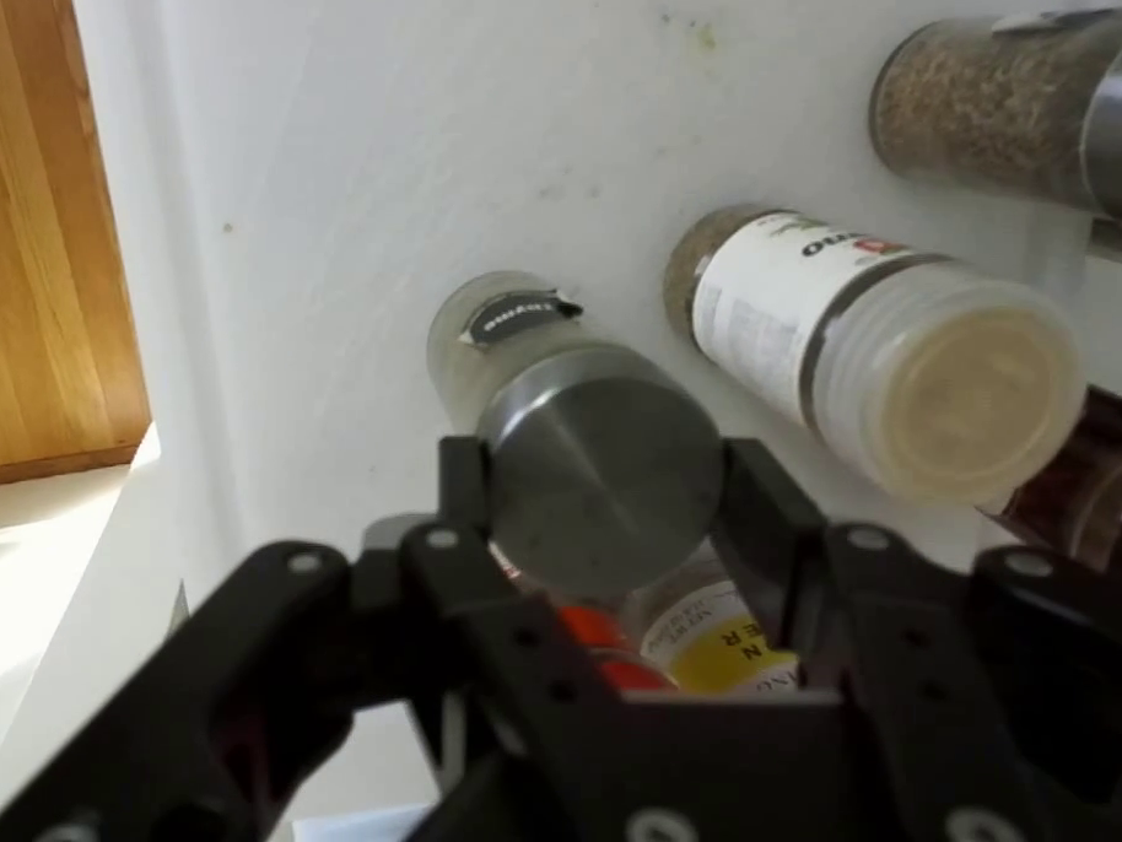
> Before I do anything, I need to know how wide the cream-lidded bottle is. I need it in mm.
44 millimeters
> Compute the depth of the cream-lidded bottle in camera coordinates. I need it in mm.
163 millimeters
